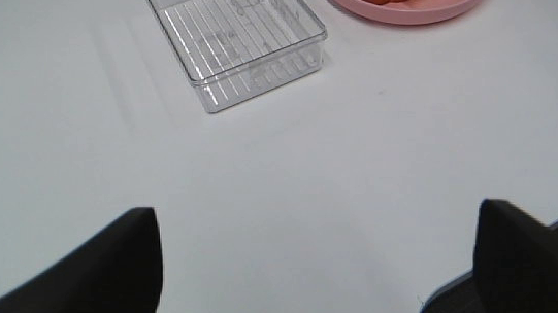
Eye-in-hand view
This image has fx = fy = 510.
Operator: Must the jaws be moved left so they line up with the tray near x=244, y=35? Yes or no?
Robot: yes
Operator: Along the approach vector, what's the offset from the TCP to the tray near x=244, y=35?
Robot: 16.9 in
